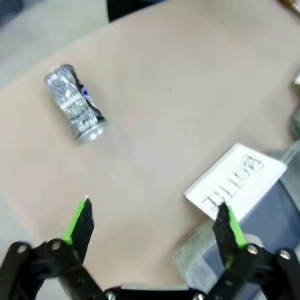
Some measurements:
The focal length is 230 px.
Quick sanity check: point [175, 277] more than 10cm out from the camera? Write 1 for yes and 0 for no.
1
Work out how far point [259, 204] is from point [179, 191]. Give it in cm. A rough figure will do.
Around 16cm, point to point.
Point [42, 89]: less than 10cm from camera? Write 1 for yes and 0 for no.
0
What's the distance from my viewpoint to point [190, 116], in cm? A rough figure will do.
I'd estimate 37cm.
Tell me the distance from the camera to point [179, 191]. Give it in cm. A rough figure will do.
Close to 35cm.
